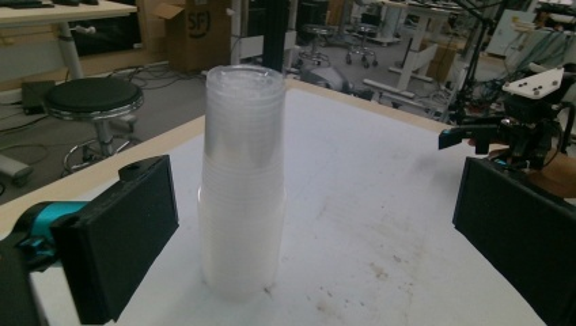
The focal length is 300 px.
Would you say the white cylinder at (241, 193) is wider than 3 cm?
yes
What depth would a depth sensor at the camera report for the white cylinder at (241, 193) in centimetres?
20.0
